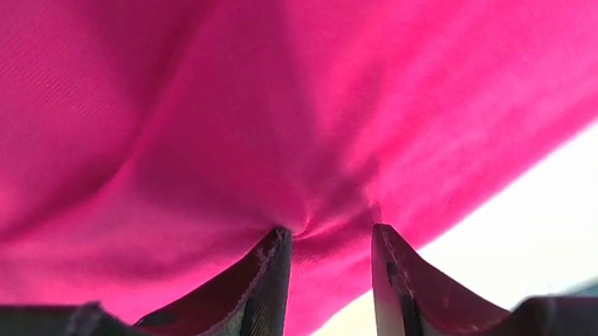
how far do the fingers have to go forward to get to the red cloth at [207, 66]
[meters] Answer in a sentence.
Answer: Projected onto the approach axis, the distance from the fingertips to the red cloth at [207, 66] comes to 0.005 meters.
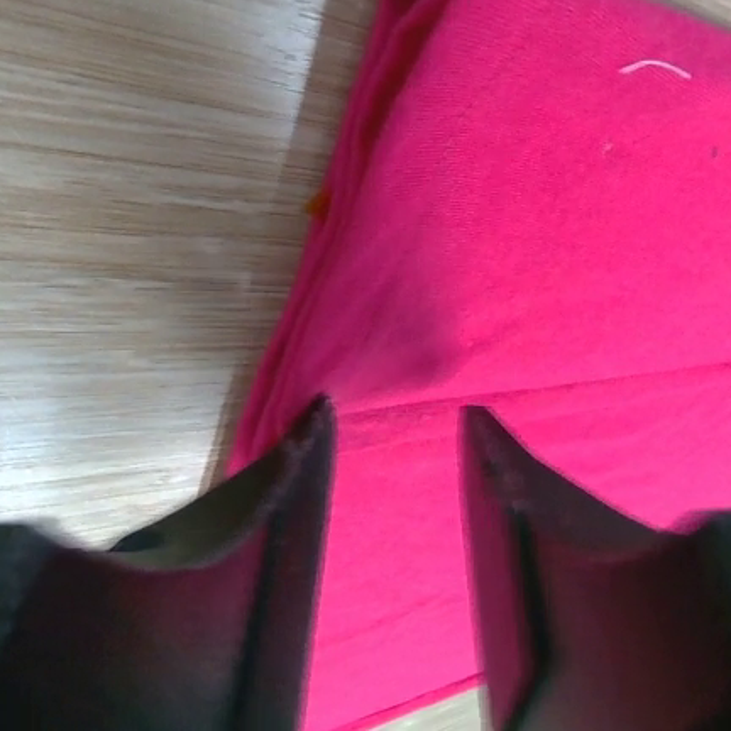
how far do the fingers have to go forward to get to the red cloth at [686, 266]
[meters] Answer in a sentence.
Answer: Projected onto the approach axis, the distance from the fingertips to the red cloth at [686, 266] comes to 0.050 meters.
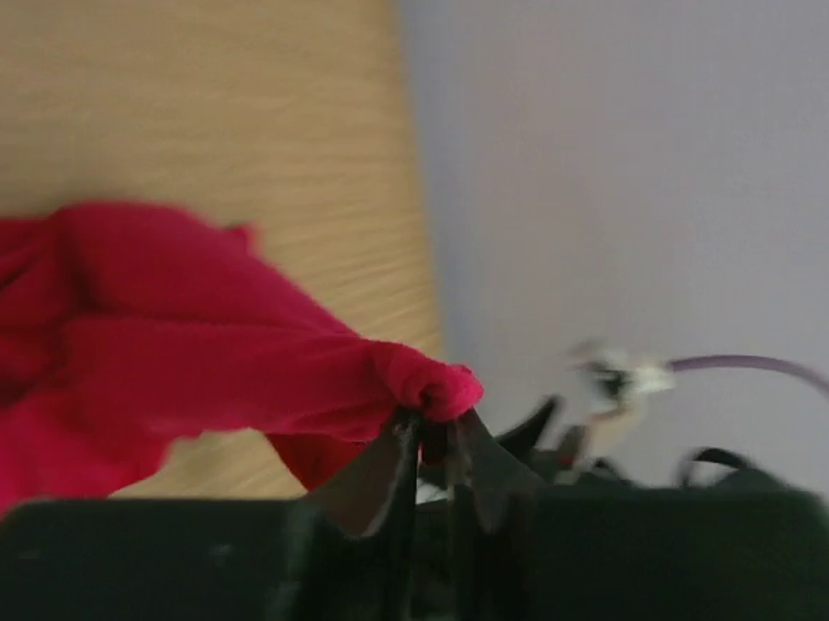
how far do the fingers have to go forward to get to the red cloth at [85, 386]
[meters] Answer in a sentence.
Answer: Projected onto the approach axis, the distance from the fingertips to the red cloth at [85, 386] comes to 0.108 meters.
